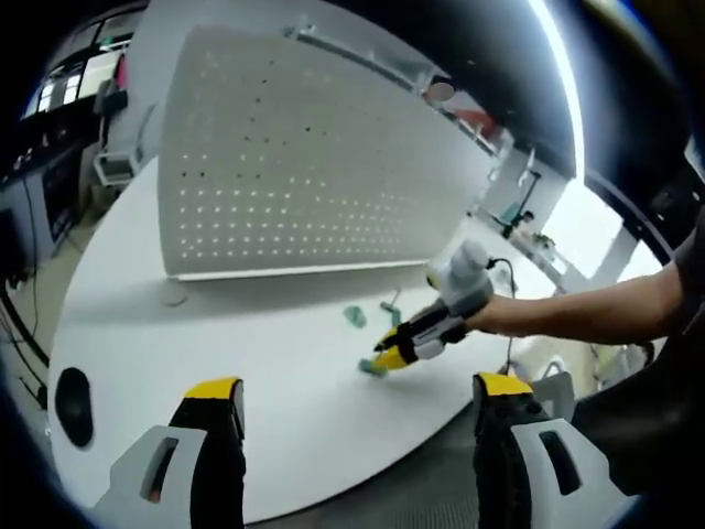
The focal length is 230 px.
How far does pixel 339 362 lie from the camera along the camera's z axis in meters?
0.32

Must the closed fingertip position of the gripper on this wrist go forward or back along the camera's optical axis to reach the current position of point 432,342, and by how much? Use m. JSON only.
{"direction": "forward", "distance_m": 0.131}

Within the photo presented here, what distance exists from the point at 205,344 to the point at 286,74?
14.11 inches

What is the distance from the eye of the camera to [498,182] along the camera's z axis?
418.1cm

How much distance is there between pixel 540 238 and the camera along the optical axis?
293.5cm

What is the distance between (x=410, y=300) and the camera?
1.651 feet

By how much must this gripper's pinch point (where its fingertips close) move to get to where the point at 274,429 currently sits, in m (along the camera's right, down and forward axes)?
(-0.088, 0.129, 0.082)

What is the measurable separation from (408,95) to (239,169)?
28.2 cm

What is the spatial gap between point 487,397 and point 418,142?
16.38 inches

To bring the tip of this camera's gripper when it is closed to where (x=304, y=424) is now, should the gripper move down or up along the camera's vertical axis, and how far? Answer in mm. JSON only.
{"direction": "down", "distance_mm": 131}

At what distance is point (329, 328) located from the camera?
36.2cm

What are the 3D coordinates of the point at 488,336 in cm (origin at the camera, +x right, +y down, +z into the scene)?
(32.9, 16.7, 49.7)

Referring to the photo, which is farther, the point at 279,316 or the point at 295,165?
the point at 279,316

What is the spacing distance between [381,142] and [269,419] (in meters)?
0.42

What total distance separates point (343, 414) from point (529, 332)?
25.2 cm

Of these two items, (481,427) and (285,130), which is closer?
(481,427)

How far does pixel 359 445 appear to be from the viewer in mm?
223

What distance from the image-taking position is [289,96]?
0.23m

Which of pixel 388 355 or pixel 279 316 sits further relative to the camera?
pixel 279 316

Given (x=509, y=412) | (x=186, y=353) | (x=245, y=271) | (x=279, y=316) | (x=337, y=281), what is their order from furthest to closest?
(x=337, y=281) > (x=245, y=271) > (x=279, y=316) > (x=186, y=353) > (x=509, y=412)

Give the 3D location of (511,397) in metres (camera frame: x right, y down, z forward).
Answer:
(0.065, 0.054, 0.071)

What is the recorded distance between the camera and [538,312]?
21.1 cm

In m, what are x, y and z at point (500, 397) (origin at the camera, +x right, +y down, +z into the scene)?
(0.061, 0.054, 0.073)

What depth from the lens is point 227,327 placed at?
11.33 inches

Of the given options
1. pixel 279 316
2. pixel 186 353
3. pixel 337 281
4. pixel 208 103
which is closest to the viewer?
pixel 208 103

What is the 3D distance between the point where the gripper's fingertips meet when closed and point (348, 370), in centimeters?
20.9

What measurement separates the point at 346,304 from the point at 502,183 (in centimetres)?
525.5
